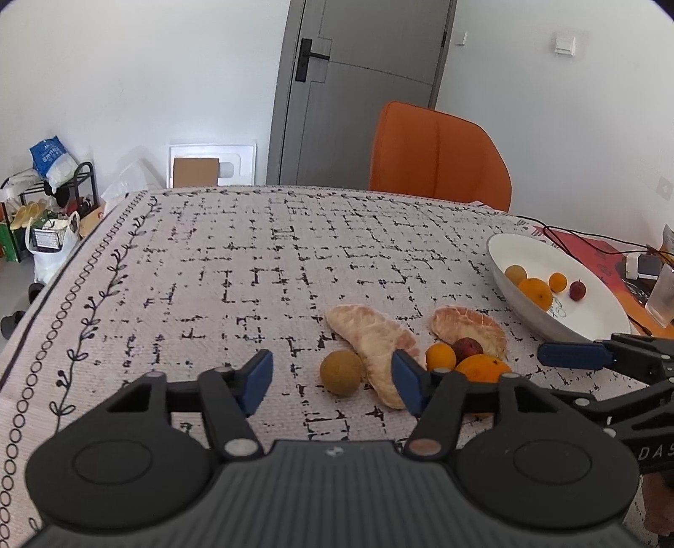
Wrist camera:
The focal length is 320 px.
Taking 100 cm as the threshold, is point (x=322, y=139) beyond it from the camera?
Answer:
yes
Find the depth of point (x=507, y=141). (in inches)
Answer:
42.7 in.
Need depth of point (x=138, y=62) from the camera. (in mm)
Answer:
It's about 1034 mm away.
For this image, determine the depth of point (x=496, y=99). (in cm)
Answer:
109.7 cm from the camera.
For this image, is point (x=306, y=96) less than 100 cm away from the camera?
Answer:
no
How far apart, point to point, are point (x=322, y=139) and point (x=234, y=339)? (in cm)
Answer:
About 155.1 cm, straight-line.
